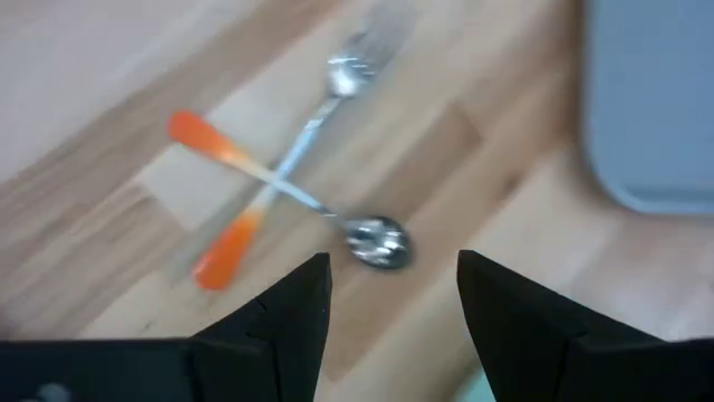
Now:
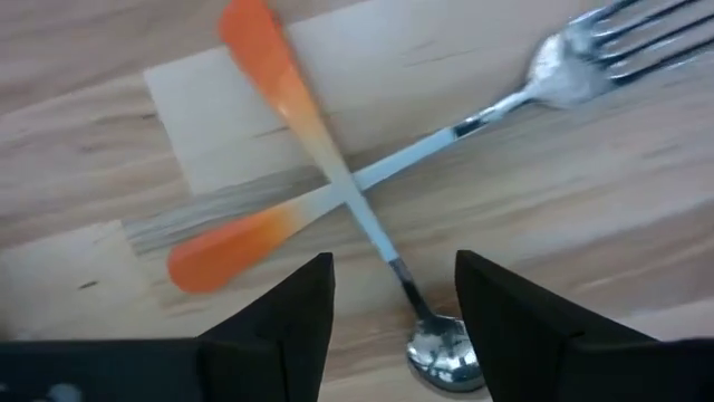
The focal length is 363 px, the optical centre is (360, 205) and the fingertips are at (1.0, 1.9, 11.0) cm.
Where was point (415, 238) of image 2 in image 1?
[327, 192]
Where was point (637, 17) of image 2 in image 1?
[366, 45]
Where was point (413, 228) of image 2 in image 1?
[323, 187]
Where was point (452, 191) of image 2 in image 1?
[331, 157]
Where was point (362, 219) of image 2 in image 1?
[294, 194]
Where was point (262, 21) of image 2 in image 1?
[193, 119]
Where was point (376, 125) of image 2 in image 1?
[275, 142]
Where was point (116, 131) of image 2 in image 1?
[129, 219]
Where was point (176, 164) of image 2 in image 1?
[173, 219]
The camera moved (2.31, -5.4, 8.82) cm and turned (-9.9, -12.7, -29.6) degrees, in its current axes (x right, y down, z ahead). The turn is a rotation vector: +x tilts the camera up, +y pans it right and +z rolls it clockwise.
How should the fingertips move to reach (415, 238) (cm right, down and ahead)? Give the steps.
In image 1: (327, 192)
Lens distortion: small
Without the rotation = (327, 192) rotated by (9.9, 12.7, 29.6) degrees = (432, 136)
Parallax in y = 136 - 238 = -102 px
Pixels from centre = 136 - 205 = -69 px
Depth = (focal length * move down - pixels from centre * move ahead) / parallax = (363 * (-5.4) - (-69) * 8.82) / (-102) = (-1960.2 - (-608.58)) / (-102) = -1351.62 / (-102) = 13.3 cm
Right of the camera = (x - centre x) * depth / focal length = (415 - 360) * 13.3 / 363 = 2.0 cm
Down from the camera = (y - centre y) * depth / focal length = (238 - 205) * 13.3 / 363 = 1.2 cm
From the fingertips = (right, down, depth) - fingertips = (2.0, 1.2, 13.3) - (1.0, 1.9, 11.0) = (1.0, -0.7, 2.3) cm
Between the fingers? no
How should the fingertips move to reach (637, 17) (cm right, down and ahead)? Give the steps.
In image 1: (366, 45)
Lens distortion: small
Without the rotation = (366, 45) rotated by (9.9, 12.7, 29.6) degrees = (559, 5)
Parallax in x = 559 - 637 = -78 px
Pixels from centre = 559 - 360 = 199 px
Depth = (focal length * move right - pixels from centre * move ahead) / parallax = (363 * 2.31 - 199 * 8.82) / (-78) = (838.53 - 1755.18) / (-78) = -916.65 / (-78) = 11.8 cm
Right of the camera ~ 9.2 cm
Down from the camera ~ -6.2 cm
From the fingertips = (right, down, depth) - fingertips = (9.2, -6.2, 11.8) - (1.0, 1.9, 11.0) = (8.2, -8.1, 0.8) cm
Between the fingers? no
